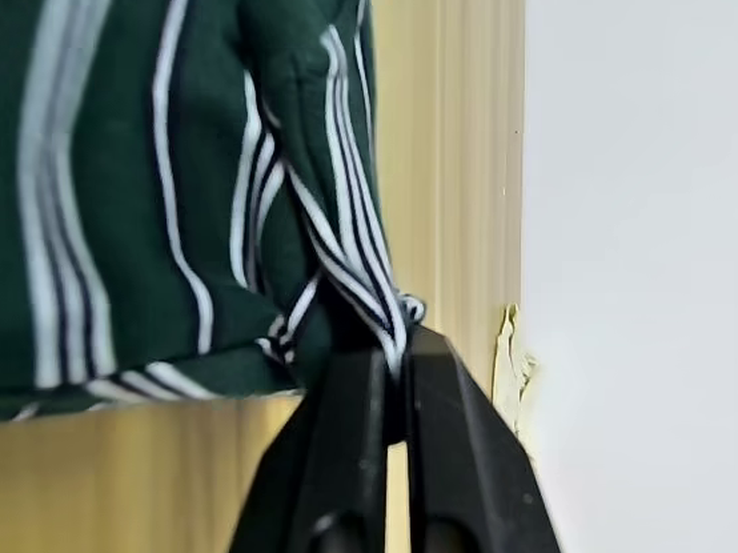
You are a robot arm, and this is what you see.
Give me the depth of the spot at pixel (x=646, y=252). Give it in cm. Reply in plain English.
The spot at pixel (x=646, y=252) is at a depth of 59.8 centimeters.
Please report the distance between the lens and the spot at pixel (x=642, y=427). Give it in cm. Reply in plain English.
The z-distance from the camera to the spot at pixel (x=642, y=427) is 59.4 centimeters.
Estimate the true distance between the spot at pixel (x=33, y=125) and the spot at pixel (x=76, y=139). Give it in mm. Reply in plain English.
The Euclidean distance from the spot at pixel (x=33, y=125) to the spot at pixel (x=76, y=139) measures 7 millimeters.
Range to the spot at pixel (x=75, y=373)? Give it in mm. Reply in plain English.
The camera sees the spot at pixel (x=75, y=373) at a depth of 78 millimeters.
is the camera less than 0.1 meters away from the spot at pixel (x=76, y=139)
yes
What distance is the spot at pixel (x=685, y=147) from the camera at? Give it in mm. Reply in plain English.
The distance between the lens and the spot at pixel (x=685, y=147) is 554 millimeters.
